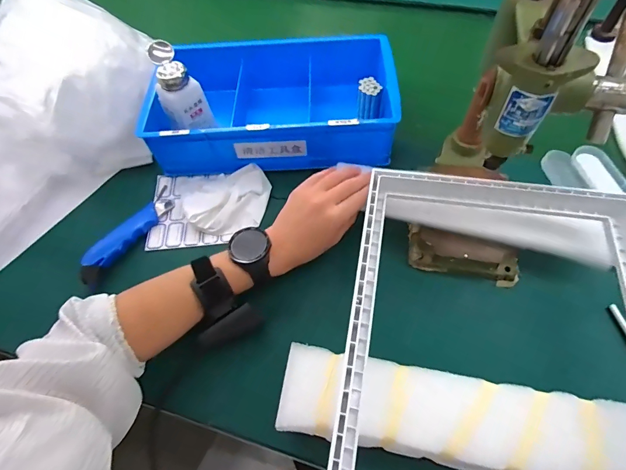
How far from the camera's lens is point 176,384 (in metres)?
0.396

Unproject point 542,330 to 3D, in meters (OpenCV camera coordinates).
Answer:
(0.256, 0.106, 0.405)

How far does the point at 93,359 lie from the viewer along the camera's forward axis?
0.305 meters

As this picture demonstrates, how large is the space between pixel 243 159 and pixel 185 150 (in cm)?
8.1

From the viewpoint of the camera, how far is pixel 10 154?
50.8cm

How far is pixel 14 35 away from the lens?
19.06 inches

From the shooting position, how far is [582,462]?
0.314 meters

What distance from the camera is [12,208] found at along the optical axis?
52.9cm

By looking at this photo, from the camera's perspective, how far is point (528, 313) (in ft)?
1.363

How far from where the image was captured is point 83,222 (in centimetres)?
57.0

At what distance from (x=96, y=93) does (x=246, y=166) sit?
0.682ft

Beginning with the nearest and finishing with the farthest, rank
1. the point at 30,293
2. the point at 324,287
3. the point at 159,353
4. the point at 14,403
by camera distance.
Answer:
1. the point at 14,403
2. the point at 159,353
3. the point at 324,287
4. the point at 30,293

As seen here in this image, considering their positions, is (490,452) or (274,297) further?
(274,297)

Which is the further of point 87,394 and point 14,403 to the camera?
point 87,394

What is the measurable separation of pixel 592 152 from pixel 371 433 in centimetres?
47.9

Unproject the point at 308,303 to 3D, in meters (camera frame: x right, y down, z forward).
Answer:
(-0.005, 0.085, 0.449)

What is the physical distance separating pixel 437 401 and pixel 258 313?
8.29 inches

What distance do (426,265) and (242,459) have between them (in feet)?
1.128

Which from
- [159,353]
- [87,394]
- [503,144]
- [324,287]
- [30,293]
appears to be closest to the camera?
[87,394]

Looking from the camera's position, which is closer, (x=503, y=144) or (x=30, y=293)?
(x=503, y=144)

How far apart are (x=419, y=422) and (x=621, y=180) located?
422 millimetres

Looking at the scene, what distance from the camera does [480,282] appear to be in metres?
0.444

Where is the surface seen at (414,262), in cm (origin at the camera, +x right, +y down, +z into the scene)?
(12.7, 3.5, 45.4)
